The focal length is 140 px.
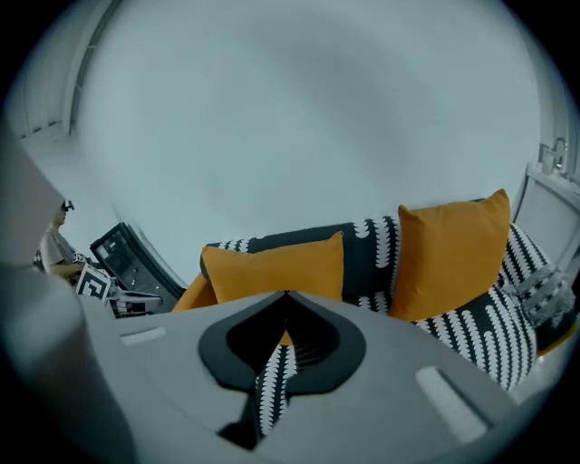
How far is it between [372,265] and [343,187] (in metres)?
0.29

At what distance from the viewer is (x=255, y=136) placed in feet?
1.24

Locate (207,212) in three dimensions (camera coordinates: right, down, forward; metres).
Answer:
(-0.379, -0.085, 0.569)

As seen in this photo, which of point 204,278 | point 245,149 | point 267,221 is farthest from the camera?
point 204,278

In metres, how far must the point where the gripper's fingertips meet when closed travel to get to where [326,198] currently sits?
0.40

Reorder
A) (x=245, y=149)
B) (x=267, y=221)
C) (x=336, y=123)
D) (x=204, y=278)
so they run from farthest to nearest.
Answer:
(x=204, y=278)
(x=267, y=221)
(x=245, y=149)
(x=336, y=123)

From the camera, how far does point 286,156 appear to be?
39.8cm

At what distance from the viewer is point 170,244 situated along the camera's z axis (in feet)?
2.53

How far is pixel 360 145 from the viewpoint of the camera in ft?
1.11

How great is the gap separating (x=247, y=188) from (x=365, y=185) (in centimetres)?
40.6

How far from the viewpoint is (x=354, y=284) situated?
48.7 cm

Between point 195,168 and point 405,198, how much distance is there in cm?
80.2

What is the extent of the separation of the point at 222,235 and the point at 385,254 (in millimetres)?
684

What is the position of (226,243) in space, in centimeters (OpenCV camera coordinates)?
(-30.2, 5.7, 61.2)

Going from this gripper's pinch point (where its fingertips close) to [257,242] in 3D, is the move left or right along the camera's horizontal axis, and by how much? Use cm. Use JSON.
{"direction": "left", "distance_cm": 12.6}

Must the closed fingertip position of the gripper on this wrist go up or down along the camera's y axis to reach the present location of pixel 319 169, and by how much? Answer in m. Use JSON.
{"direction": "up", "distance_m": 0.244}

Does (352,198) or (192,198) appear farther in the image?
(192,198)

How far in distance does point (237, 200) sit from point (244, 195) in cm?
3.9

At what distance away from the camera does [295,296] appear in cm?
9.7

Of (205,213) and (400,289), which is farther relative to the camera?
(205,213)

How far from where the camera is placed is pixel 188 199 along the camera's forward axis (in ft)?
1.82

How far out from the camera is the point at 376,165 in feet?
1.18

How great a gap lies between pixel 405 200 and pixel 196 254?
3.498ft

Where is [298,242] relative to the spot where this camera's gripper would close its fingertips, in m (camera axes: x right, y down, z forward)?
(0.038, -0.012, 0.389)

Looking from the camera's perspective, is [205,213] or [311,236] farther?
[205,213]

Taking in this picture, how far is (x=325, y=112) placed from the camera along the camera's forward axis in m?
0.31

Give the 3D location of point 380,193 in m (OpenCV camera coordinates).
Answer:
(0.297, -0.125, 0.399)
